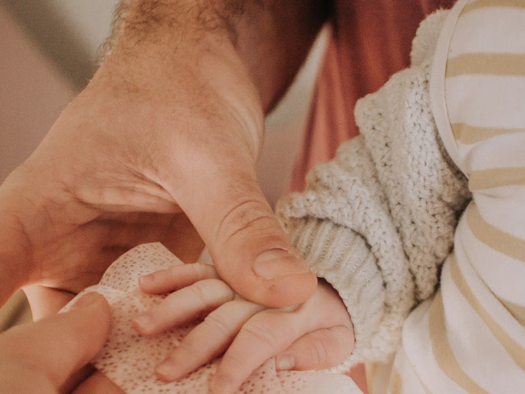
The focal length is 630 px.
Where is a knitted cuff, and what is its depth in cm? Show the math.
Position in the image: (343, 272)
Edges: (312, 218), (373, 331)
Size in pixels = sqrt((373 - 312)**2 + (331 - 218)**2) = 128 px
Real size ~ 5.1 cm
Depth = focal length * real size / size in pixels = 630 * 5.1 / 128 = 25.1 cm
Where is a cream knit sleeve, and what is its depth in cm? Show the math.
Position in the image: (384, 208)
Edges: (350, 363), (432, 14)
Size in pixels = sqrt((432 - 350)**2 + (363 - 14)**2) = 359 px
Real size ~ 14.2 cm
Depth = focal length * real size / size in pixels = 630 * 14.2 / 359 = 24.9 cm
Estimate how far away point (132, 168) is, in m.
0.254
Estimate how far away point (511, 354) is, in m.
0.211
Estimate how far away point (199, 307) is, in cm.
21.1
